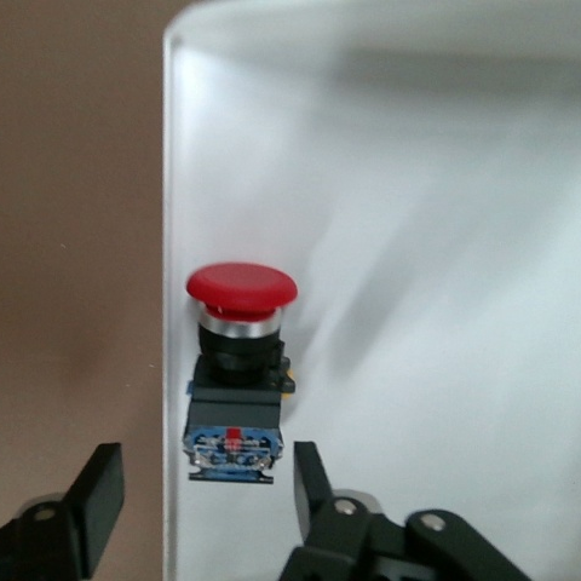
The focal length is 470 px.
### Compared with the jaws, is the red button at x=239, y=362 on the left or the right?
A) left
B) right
B)

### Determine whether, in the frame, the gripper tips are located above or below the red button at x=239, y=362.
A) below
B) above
A)

